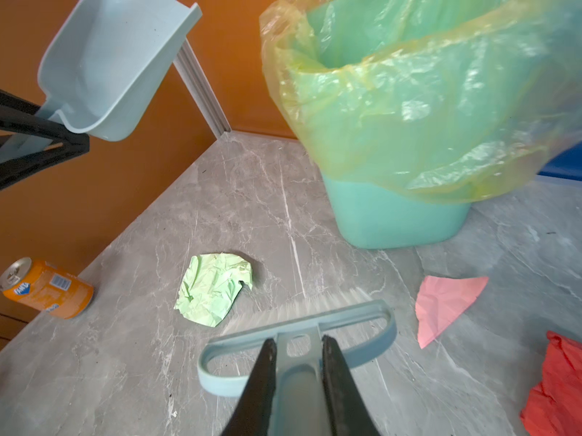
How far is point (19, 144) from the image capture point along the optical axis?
0.591 ft

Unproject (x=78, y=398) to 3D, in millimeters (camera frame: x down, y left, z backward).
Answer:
(248, 311, -379)

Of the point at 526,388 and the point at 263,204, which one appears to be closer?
the point at 526,388

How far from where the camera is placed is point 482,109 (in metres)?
0.155

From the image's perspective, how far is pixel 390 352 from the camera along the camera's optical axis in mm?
290

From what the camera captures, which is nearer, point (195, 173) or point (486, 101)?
point (486, 101)

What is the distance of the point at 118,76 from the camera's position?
197 millimetres

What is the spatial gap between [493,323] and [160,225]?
0.607m

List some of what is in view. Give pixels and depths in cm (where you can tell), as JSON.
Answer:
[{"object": "bag", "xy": [450, 105], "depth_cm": 15.9}, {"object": "brush", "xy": [355, 313]}, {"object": "light green scrap", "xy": [214, 289], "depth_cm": 39.7}, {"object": "table", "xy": [129, 359], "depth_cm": 39.1}, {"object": "pink scrap", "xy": [446, 302], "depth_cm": 29.9}, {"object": "bin", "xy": [394, 222], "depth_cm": 30.5}]

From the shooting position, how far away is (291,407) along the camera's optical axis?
0.210 ft

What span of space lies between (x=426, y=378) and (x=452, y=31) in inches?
11.88

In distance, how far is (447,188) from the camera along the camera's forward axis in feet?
0.670

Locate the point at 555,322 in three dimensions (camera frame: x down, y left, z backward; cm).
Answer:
(10.6, -28.8, -25.8)

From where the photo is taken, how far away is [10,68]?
444 mm

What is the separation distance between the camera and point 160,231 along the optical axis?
21.69 inches

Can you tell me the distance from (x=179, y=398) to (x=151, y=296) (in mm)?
180

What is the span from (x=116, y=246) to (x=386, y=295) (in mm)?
571

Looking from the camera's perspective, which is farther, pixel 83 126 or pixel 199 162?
pixel 199 162
